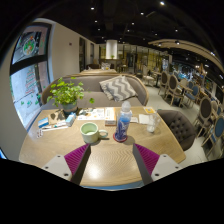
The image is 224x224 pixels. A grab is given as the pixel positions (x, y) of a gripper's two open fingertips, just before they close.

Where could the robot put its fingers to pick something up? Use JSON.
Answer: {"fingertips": [[117, 108], [133, 110]]}

